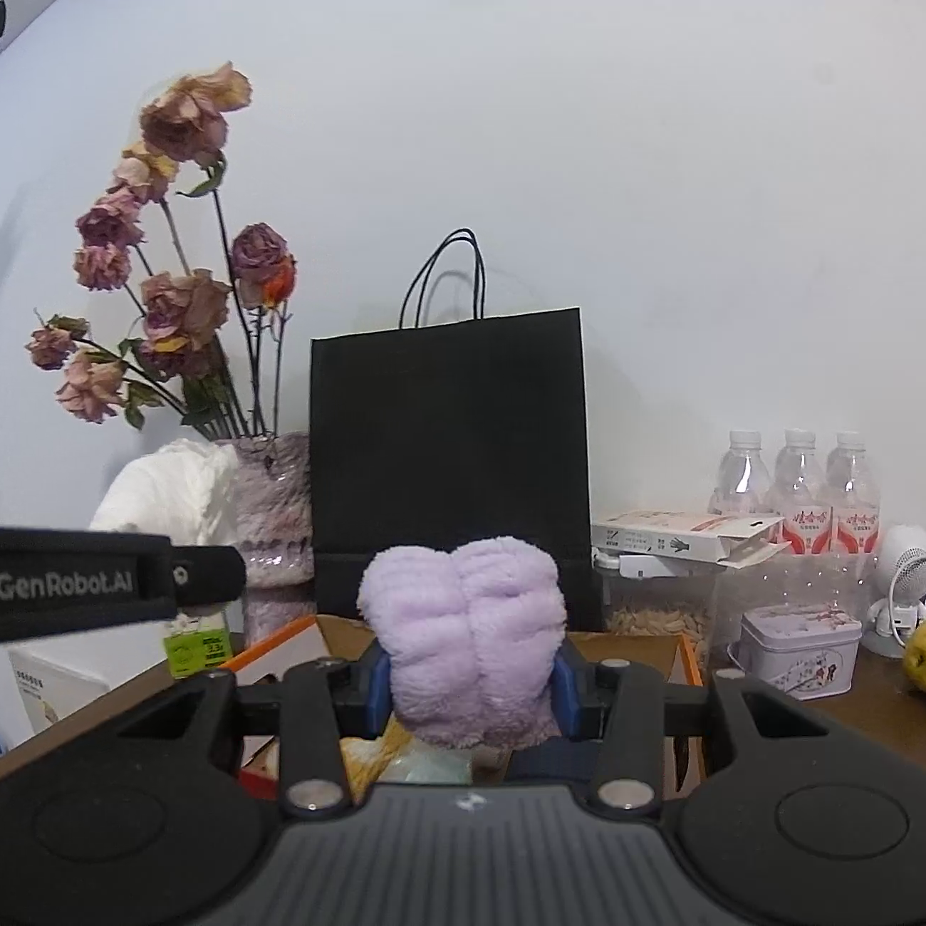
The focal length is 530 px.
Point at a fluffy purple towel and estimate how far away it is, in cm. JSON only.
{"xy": [469, 625], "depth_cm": 12.3}
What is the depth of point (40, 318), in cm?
67.1
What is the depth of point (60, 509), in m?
0.717
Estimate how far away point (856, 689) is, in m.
0.363
